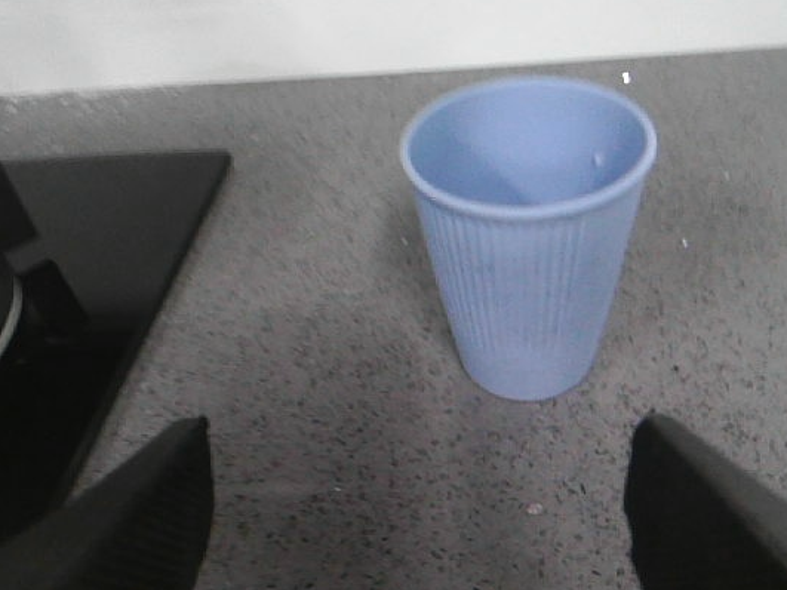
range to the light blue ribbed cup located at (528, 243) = 21.2cm
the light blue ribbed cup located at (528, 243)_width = 7.2cm
